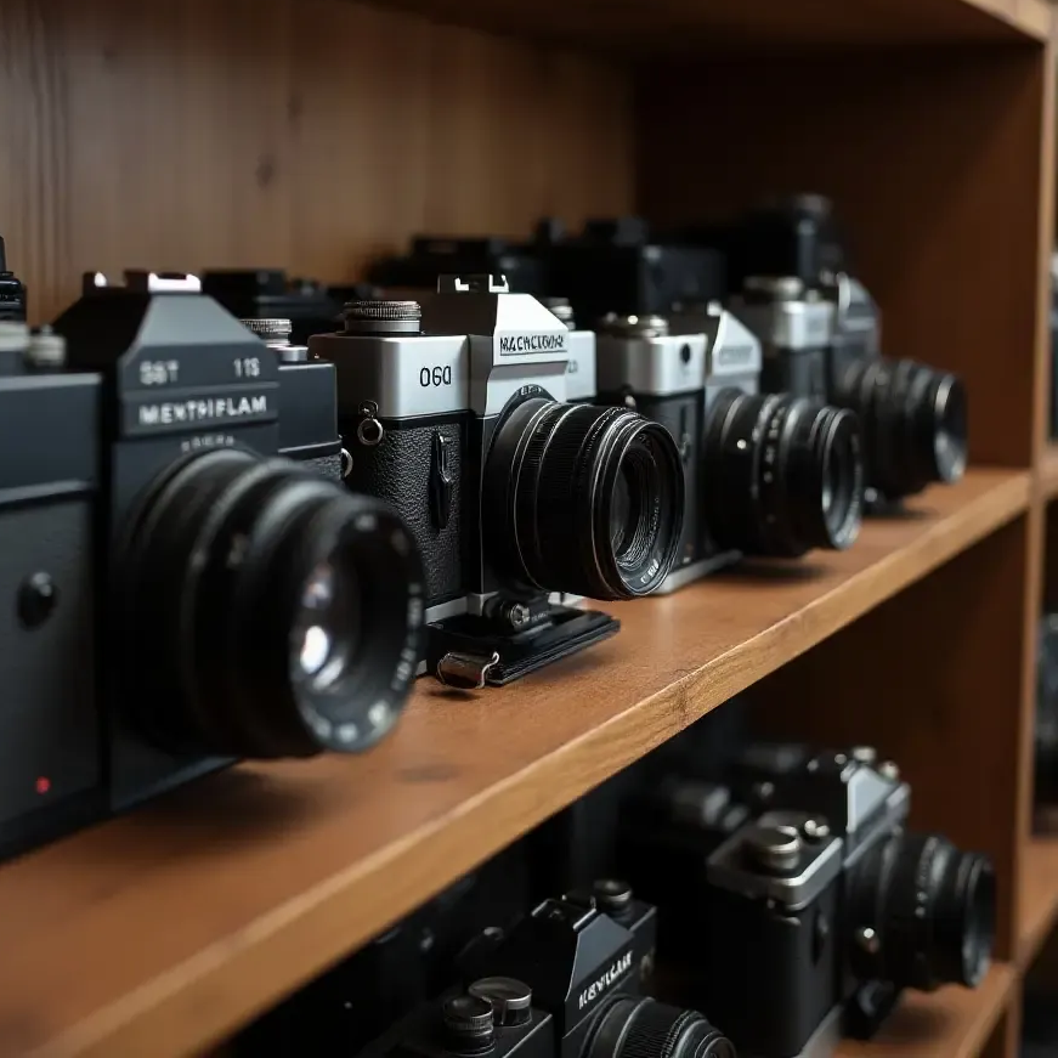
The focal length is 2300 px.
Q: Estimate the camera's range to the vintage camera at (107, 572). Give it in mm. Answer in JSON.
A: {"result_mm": 493}
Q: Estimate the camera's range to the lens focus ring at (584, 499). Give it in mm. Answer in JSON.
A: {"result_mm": 586}
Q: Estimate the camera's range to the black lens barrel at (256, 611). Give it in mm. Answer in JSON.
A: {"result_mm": 478}
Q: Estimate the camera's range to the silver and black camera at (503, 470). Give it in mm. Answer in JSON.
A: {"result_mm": 605}
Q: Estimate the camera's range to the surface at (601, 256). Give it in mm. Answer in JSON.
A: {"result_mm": 794}
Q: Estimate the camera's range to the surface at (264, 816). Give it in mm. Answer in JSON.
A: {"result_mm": 504}
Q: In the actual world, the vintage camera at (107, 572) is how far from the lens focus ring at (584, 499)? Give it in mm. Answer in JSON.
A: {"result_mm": 143}
